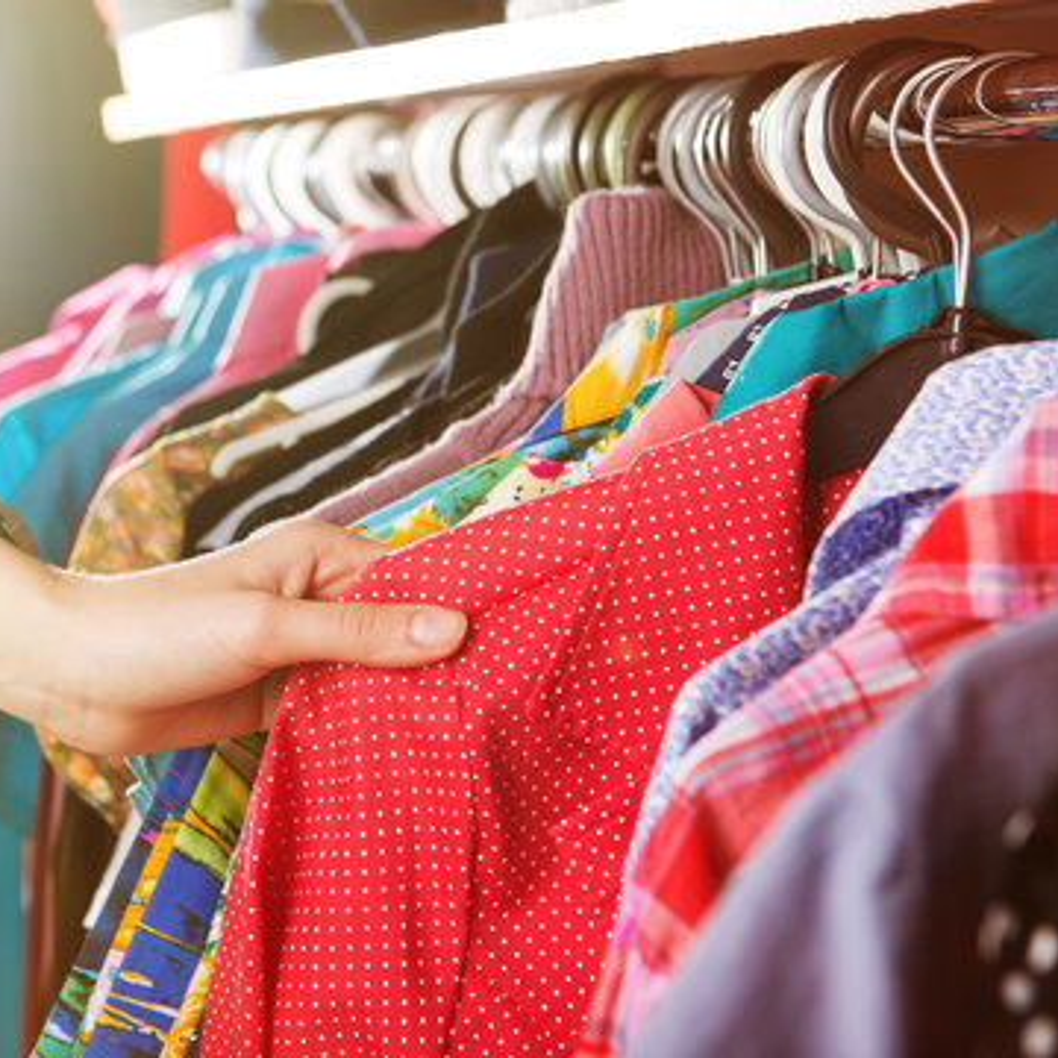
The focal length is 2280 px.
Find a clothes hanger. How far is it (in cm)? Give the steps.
Pixel: (930, 345)
Endpoints: (862, 465), (983, 57)
Apparent span = sqrt((983 - 862)^2 + (465 - 57)^2) = 426 px
Actual span: about 19.2 cm
Distance = focal length * actual span / apparent span = 2280 * 19.2 / 426 = 102.8 cm
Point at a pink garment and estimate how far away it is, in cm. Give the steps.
Pixel: (565, 327)
Endpoints: (342, 524), (683, 210)
Apparent span = sqrt((683 - 342)^2 + (524 - 210)^2) = 464 px
Actual span: about 27.0 cm
Distance = focal length * actual span / apparent span = 2280 * 27.0 / 464 = 132.7 cm
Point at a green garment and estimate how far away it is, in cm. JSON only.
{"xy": [997, 286], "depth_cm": 110.1}
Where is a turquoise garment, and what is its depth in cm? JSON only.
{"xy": [54, 501], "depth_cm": 154.3}
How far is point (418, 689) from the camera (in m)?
1.016
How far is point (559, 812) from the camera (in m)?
1.026
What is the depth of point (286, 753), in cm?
103.4
